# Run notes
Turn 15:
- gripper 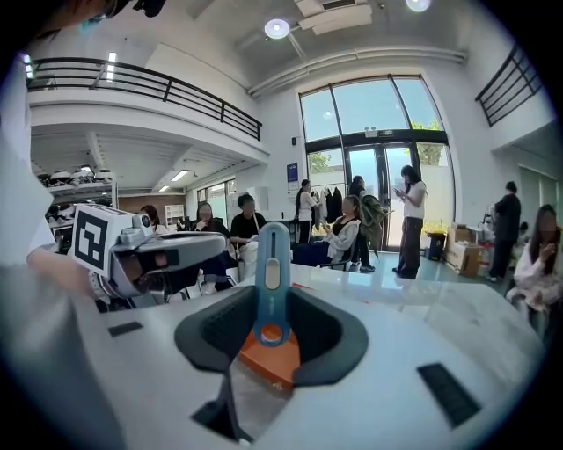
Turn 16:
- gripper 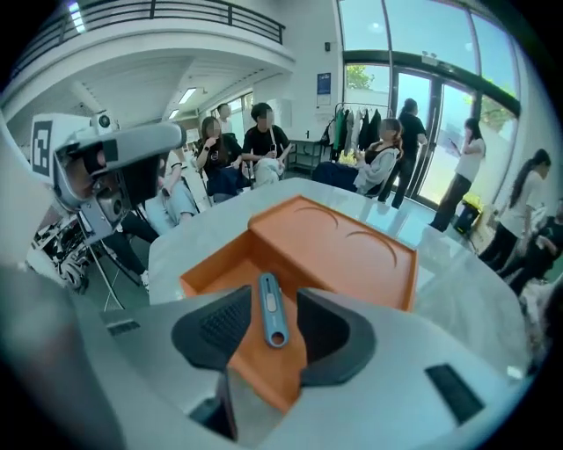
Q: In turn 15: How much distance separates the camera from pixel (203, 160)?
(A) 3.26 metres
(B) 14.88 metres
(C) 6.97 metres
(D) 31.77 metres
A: A
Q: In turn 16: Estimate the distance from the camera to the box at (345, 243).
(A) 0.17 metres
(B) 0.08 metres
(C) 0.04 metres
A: A
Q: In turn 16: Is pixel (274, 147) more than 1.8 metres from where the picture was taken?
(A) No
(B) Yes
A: A
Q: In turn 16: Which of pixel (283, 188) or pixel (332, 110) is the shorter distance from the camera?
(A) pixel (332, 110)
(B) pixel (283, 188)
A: B
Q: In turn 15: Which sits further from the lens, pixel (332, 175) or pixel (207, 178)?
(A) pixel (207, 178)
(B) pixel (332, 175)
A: A
